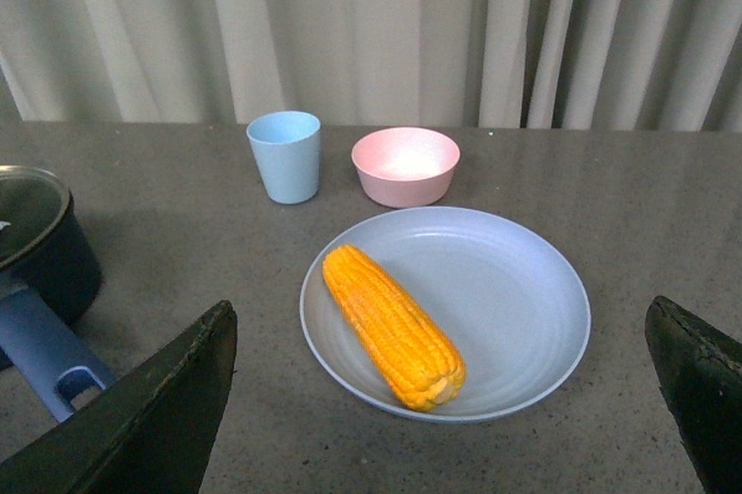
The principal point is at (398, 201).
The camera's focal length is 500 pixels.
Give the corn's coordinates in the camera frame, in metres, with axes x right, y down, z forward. (0.014, 0.105, 0.315)
